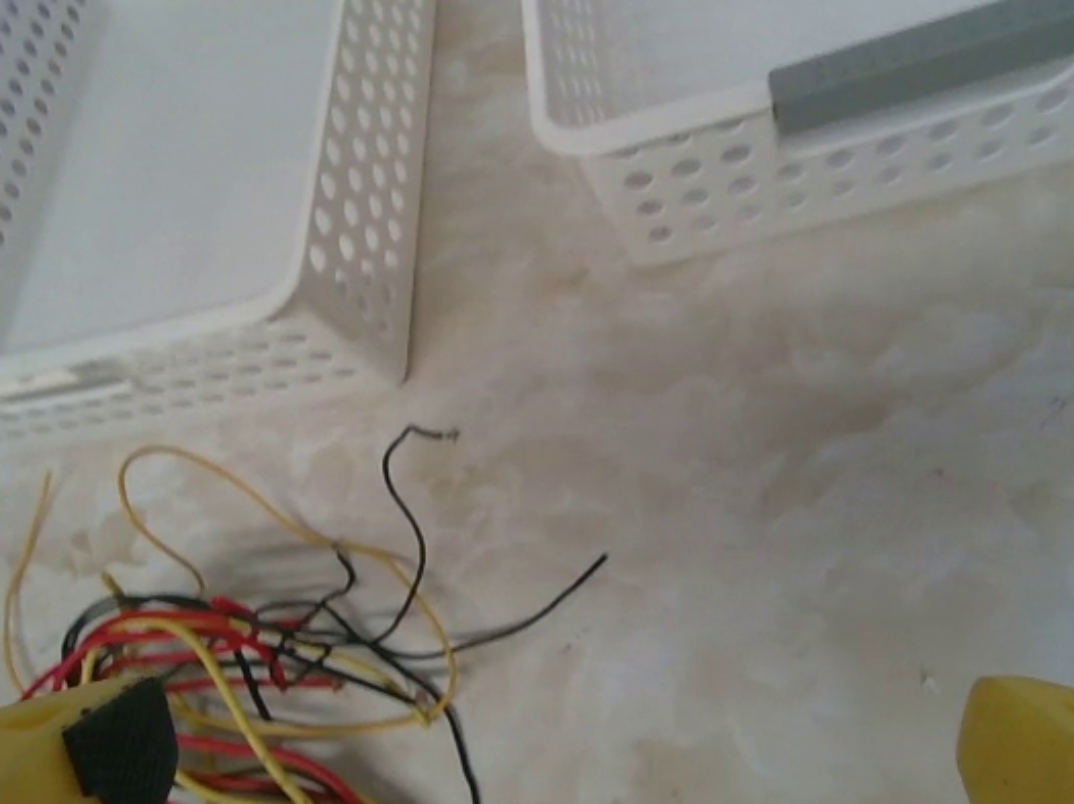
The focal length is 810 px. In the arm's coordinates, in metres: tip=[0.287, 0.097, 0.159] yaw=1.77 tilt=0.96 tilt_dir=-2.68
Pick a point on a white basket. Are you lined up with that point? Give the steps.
White basket: at (663, 17)
Going straight down, the gripper lands at: (753, 768)
Gap right in the image ≈ -0.004 m
Gap up in the image ≈ 0.289 m
Image right, in the arm's axes = (cos(yaw), sin(yaw)) = (cos(1.77), sin(1.77)) = (-0.198, 0.980)
Image up, in the arm's axes = (-sin(yaw), cos(yaw)) = (-0.980, -0.198)
Move = gap right × image right + gap up × image up = -0.004 × (-0.198, 0.980) + 0.289 × (-0.980, -0.198) = (-0.282, -0.061) m
New position = tip + move = (0.287, 0.097) + (-0.282, -0.061) = (0.005, 0.036) m
Distance to move = √((-0.282)² + (-0.061)²) = 0.289 m
Lined up (within 0.02 m)? 0.289 ≥ 0.02, so no
